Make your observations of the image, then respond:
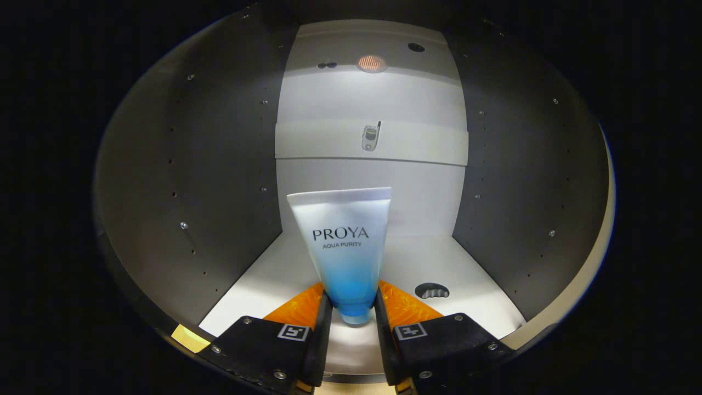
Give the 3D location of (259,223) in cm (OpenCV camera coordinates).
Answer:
(-14.9, 3.3, 24.9)

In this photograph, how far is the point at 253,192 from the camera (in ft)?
0.751

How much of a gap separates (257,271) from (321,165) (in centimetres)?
21.4

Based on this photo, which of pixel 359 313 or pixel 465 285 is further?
pixel 465 285

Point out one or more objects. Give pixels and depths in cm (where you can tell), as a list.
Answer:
- small phone-shaped sticker (370, 137): 27.2 cm
- dark oval cutout (431, 290): 18.6 cm
- open cabinet (219, 180): 15.6 cm
- white back wall (373, 173): 28.9 cm
- white-to-blue cosmetic tube (345, 247): 8.7 cm
- round light (371, 63)

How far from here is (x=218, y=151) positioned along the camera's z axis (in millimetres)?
145

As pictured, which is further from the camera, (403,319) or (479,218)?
(479,218)

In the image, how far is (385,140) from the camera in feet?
0.892

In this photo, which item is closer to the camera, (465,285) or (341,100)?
(465,285)

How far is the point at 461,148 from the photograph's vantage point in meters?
0.266

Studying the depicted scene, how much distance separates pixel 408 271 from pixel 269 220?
9.45 inches

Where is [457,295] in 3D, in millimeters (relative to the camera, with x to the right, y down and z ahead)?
(126, 129, 169)

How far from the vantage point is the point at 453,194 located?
0.294 metres

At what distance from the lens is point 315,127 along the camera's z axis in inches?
10.56

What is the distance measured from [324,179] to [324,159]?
1.50 inches

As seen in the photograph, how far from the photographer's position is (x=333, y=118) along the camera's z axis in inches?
10.38

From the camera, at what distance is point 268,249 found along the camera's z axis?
0.880 feet

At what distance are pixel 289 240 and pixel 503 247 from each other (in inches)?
13.51
